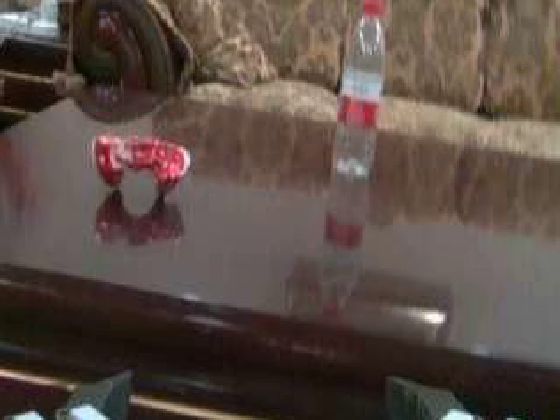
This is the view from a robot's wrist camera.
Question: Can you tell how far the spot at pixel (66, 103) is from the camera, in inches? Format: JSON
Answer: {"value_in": 41.0}

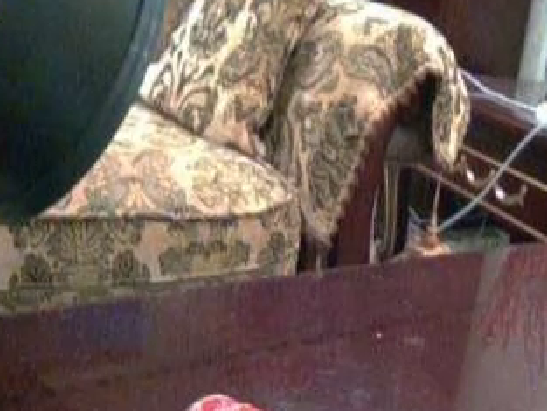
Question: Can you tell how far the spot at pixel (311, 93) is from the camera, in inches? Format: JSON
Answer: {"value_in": 40.3}

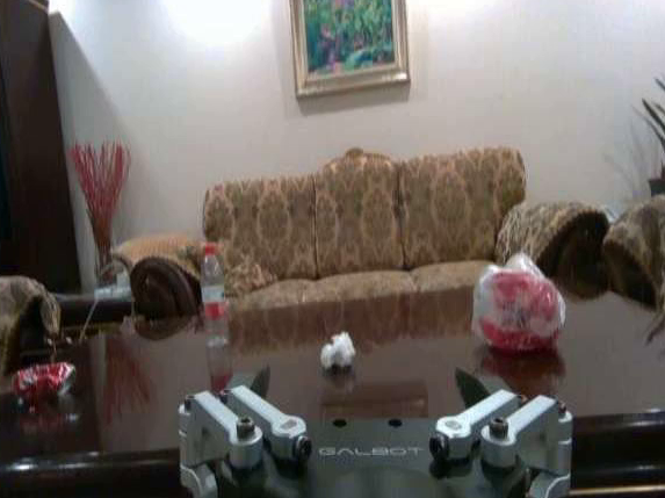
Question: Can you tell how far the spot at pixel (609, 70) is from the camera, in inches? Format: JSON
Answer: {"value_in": 92.2}

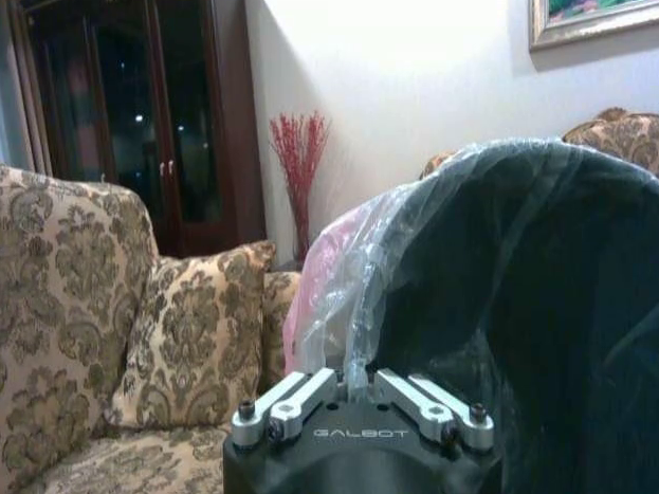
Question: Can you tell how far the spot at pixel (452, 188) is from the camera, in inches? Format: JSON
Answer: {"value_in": 8.1}

